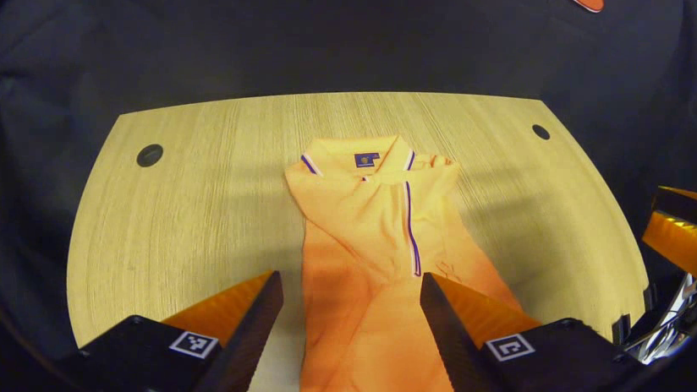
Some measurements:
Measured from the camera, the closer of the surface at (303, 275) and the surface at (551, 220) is the surface at (303, 275).
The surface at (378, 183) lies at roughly 409 millimetres from the camera.
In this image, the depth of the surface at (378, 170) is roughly 424 millimetres.
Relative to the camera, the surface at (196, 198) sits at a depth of 379 millimetres.
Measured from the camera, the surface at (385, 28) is 369 millimetres away.
